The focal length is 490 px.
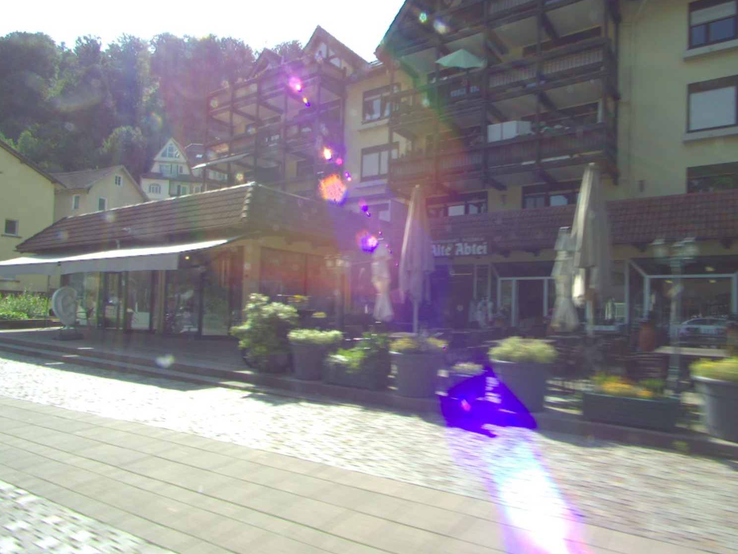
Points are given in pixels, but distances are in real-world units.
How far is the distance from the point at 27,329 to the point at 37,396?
532 inches

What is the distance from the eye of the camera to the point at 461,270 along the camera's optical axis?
20.3 metres

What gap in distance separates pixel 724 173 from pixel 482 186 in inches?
306

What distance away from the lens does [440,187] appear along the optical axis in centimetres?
1934

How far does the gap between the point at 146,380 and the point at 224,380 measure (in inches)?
66.3

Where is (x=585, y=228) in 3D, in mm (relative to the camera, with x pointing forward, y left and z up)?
(9611, -4423, 947)

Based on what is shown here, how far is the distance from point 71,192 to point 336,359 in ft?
191

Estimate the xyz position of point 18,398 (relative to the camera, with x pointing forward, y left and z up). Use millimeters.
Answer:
(7922, 5357, -1799)

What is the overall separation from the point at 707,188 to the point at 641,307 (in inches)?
174

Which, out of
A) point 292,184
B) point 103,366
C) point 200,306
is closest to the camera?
point 103,366

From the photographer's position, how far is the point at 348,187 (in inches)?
966

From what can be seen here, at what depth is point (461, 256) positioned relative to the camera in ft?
52.5

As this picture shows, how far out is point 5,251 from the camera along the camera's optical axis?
146ft

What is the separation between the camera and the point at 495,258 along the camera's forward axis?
17.1 metres

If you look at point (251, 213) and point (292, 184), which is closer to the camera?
point (251, 213)

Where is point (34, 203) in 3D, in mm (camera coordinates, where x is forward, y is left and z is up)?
(46641, 29894, 6283)

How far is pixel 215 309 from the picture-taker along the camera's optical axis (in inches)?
635

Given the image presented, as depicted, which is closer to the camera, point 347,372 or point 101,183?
point 347,372

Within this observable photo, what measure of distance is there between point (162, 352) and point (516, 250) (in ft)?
34.0

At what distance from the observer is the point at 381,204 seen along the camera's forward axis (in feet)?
76.0

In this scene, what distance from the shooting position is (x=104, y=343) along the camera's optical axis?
13930 millimetres

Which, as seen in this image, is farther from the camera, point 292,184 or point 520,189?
point 292,184

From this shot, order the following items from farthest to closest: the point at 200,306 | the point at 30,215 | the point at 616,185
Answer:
the point at 30,215 → the point at 616,185 → the point at 200,306
